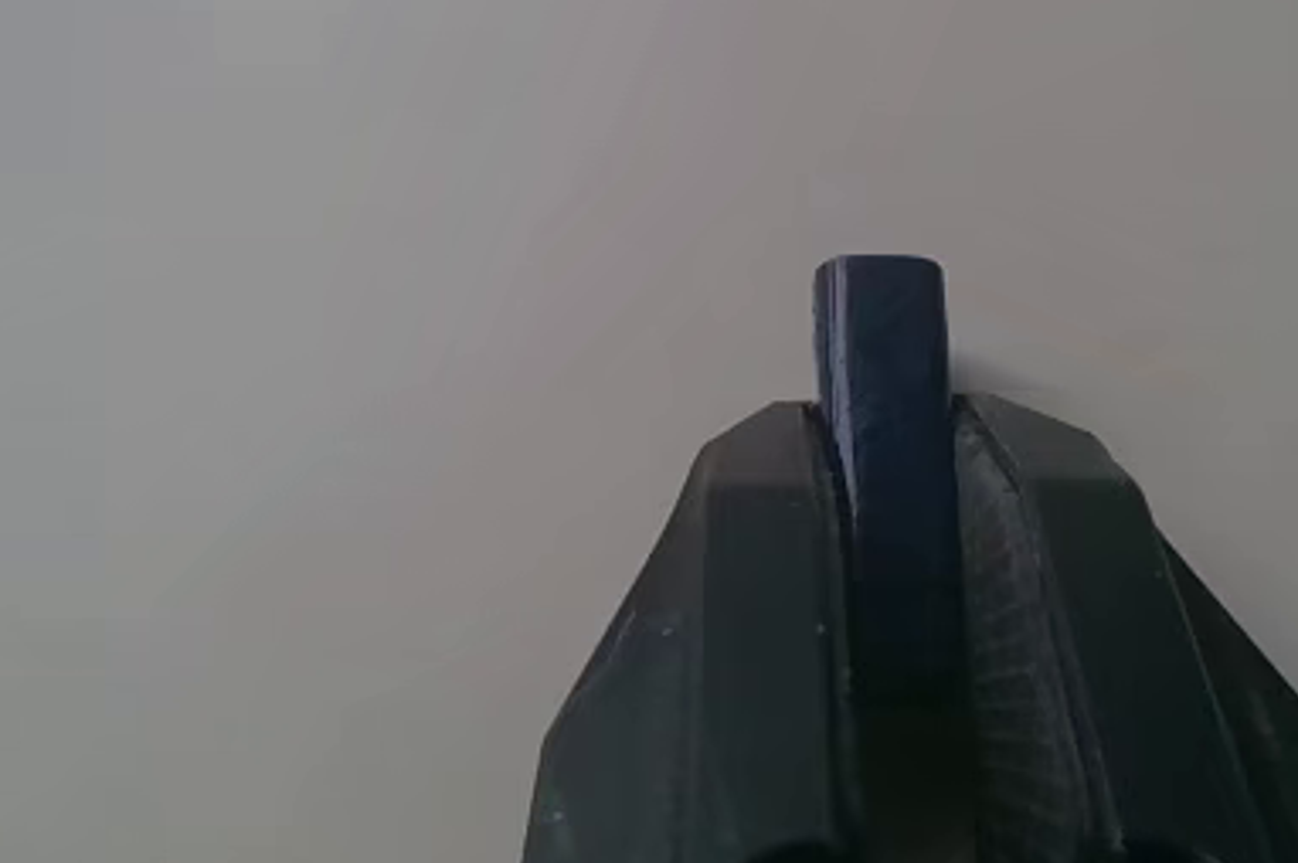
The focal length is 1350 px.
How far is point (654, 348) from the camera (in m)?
0.11
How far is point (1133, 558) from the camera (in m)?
0.07
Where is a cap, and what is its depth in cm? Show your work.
Location: (888, 375)
Endpoints: (876, 257), (907, 701)
Apparent span = √((907 - 876)² + (701 - 257)²) = 445 px
True span ≈ 3.2 cm
Distance = focal length · true span / apparent span = 1350 · 3.2 / 445 = 9.7 cm
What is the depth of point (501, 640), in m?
0.10
